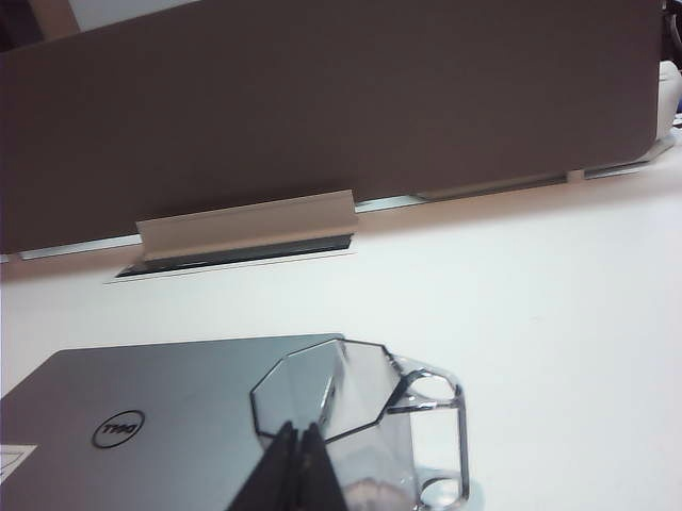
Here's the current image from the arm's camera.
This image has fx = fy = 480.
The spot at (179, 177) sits 776 millimetres from the camera.
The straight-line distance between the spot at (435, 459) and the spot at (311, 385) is 98 millimetres.
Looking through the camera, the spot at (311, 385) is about 296 millimetres away.
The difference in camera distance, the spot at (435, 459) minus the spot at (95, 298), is -376 millimetres.
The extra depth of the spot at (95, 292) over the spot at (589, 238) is 171 millimetres.
